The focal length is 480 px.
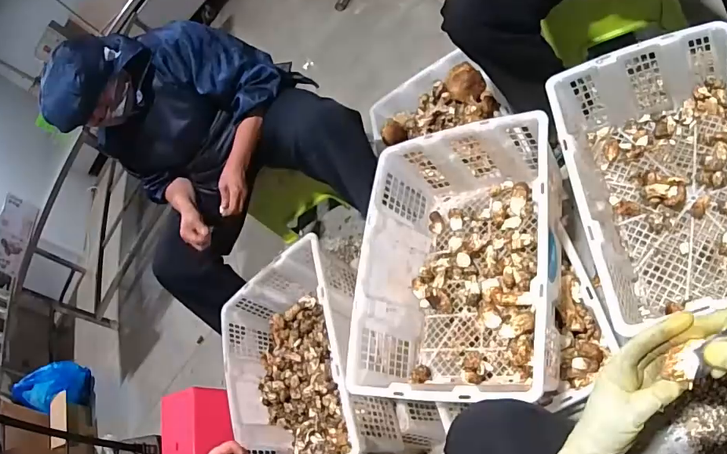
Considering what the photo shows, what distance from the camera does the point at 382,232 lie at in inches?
36.34

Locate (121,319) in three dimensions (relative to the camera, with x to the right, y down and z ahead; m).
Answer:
(-1.741, 0.562, 3.019)

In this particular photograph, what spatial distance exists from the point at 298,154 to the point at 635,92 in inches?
27.17

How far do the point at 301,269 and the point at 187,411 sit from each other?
1.981 feet

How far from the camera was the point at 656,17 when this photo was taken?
0.994m

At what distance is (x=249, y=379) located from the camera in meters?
1.107

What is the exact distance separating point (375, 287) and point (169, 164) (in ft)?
2.321

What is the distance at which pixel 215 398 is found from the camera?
1.181 meters

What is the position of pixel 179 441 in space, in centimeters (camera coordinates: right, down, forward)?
(-59.6, 59.3, 126.9)

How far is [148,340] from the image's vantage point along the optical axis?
254.8 cm

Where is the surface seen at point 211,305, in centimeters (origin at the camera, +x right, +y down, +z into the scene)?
(-44.5, 20.5, 131.4)

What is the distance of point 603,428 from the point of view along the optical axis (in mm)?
354

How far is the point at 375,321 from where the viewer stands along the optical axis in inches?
34.12

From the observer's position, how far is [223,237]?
1.383m

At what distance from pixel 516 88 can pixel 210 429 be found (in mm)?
1097

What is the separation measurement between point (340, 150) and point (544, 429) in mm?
733

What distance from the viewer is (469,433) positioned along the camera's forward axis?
50.4cm
